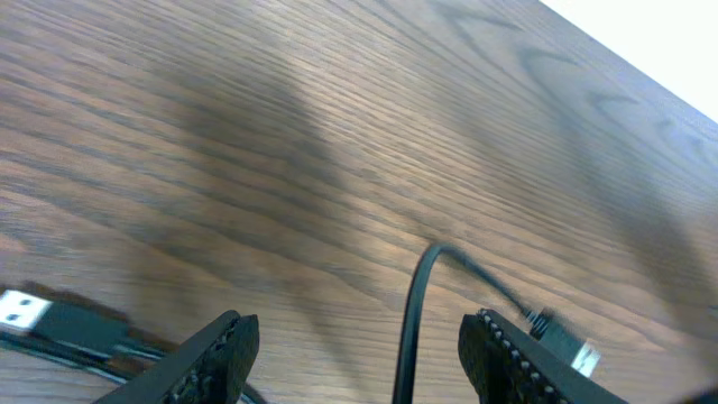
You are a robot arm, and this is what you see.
Operator: For this frame, decide whether the end effector is aligned with the USB plug at 25,308 to within 50 millimetres. (Y/N)
Robot: N
Operator: The USB plug at 25,308 — how far ahead of the fingertips along the approach axis?
Robot: 26 millimetres
